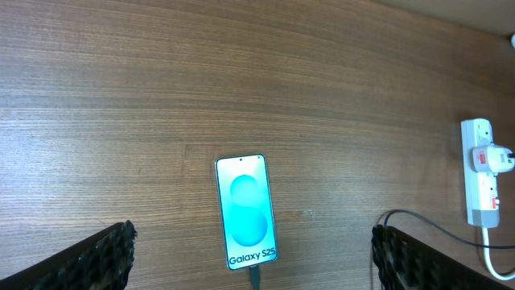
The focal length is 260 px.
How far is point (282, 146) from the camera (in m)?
0.38
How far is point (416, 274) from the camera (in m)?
0.08
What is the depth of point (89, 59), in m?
0.31
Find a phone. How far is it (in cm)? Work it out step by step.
Pixel: (242, 174)
Edges: (240, 157), (253, 265)
Apparent span = √((253 - 240)² + (265 - 157)²) = 109 px
True span ≈ 14.3 cm
Distance from the camera = focal length · true span / apparent span = 260 · 14.3 / 109 = 34.1 cm
